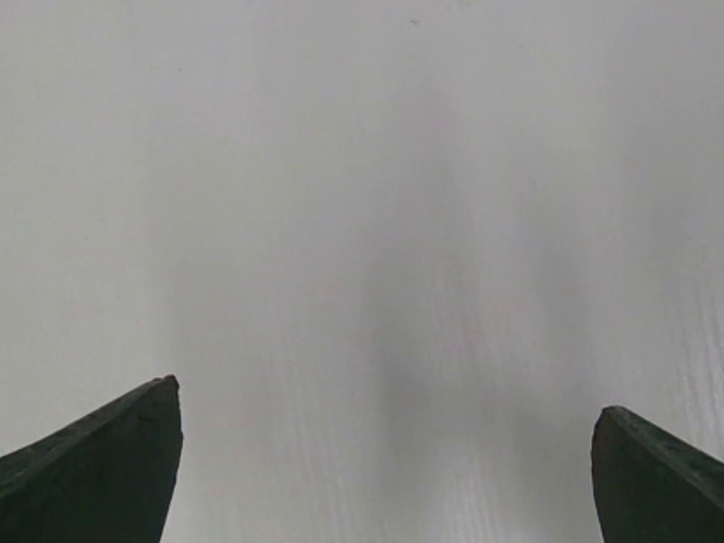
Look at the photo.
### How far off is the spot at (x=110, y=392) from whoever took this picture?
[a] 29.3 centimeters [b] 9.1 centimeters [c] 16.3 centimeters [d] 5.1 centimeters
[a]

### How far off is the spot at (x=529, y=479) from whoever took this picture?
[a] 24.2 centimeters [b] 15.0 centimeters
[a]

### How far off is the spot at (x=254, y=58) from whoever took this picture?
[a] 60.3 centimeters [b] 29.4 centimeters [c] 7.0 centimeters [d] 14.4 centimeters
[b]

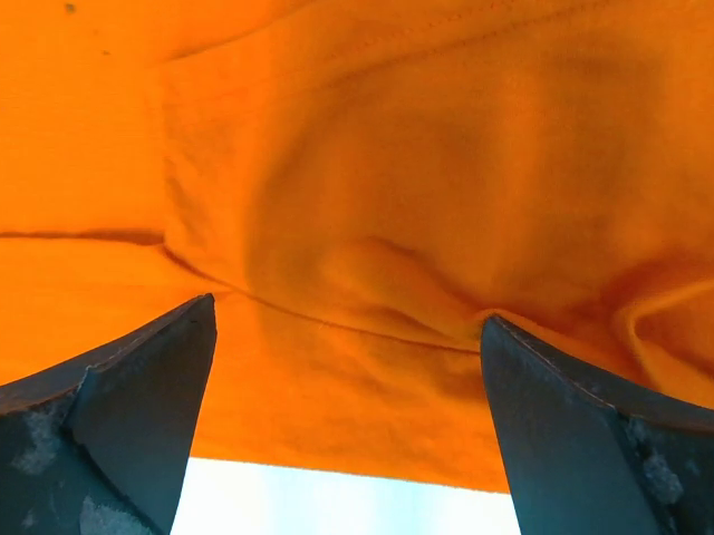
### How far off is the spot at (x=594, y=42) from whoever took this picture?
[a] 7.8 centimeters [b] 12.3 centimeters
[b]

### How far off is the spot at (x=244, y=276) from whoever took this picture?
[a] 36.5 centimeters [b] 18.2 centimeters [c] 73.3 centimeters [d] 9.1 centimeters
[b]

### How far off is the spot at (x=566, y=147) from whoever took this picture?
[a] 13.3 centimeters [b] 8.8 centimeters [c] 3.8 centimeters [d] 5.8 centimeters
[a]

